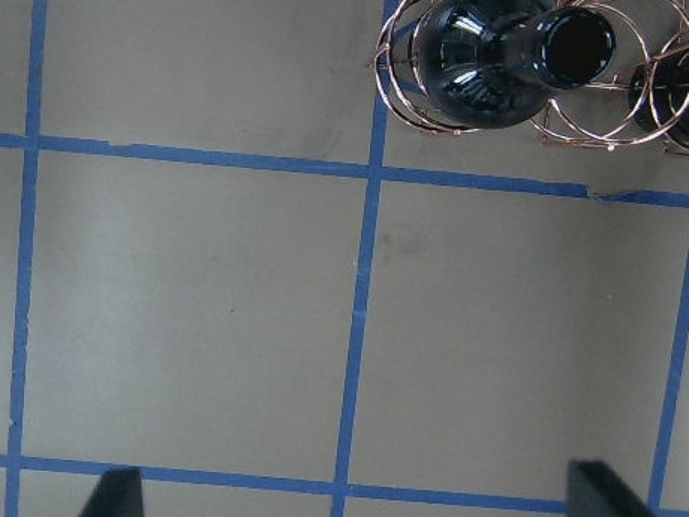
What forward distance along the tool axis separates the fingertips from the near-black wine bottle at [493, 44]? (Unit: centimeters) About 14.9 centimeters
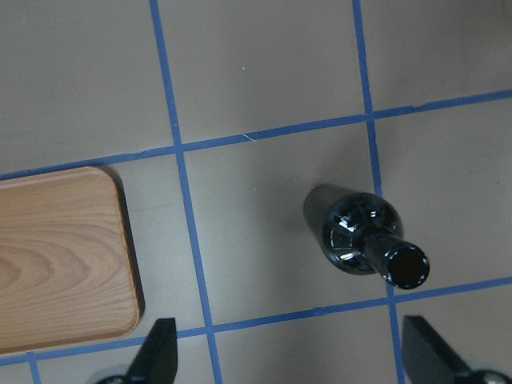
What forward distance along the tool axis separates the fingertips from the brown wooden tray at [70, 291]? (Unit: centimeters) About 31.1 centimeters
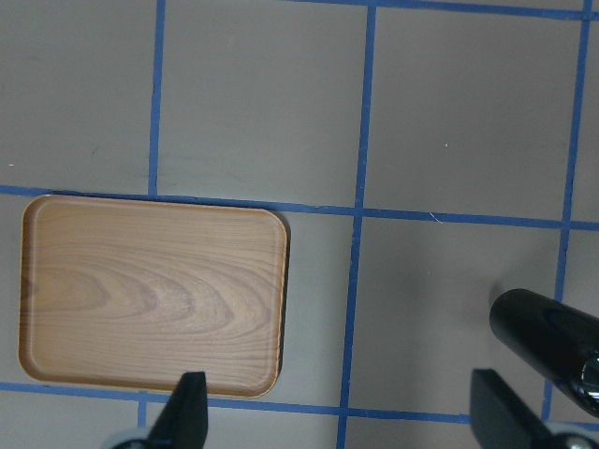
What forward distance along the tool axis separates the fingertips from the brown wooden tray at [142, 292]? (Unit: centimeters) About 35.0 centimeters
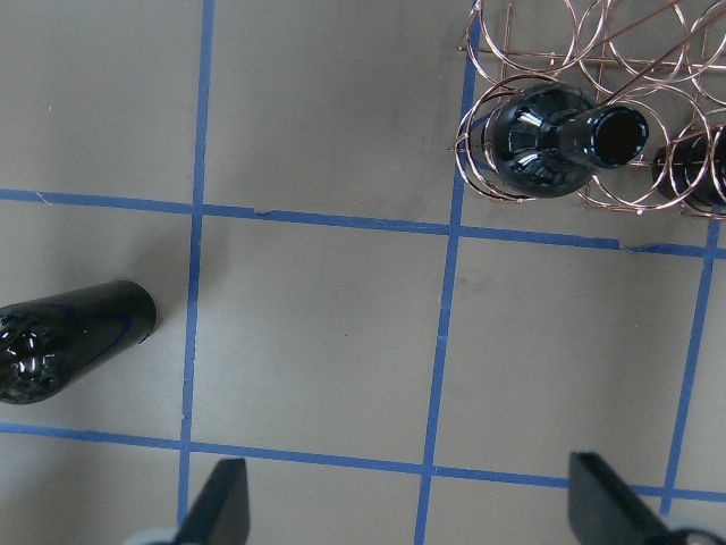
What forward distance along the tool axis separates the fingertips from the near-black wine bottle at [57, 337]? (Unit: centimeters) About 20.8 centimeters
